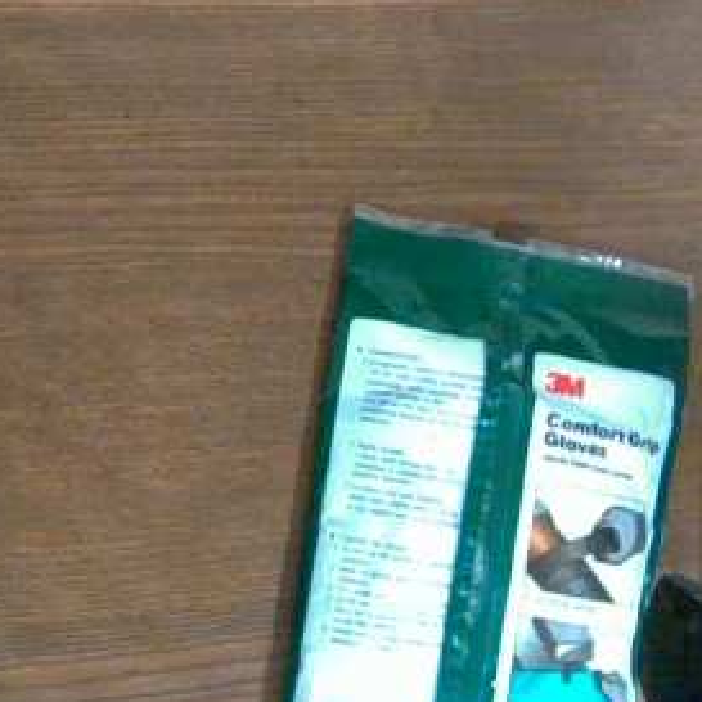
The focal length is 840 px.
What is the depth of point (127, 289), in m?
0.321
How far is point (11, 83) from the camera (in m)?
0.328
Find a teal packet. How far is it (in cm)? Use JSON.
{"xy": [507, 358], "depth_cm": 31.6}
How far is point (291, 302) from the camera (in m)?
0.326
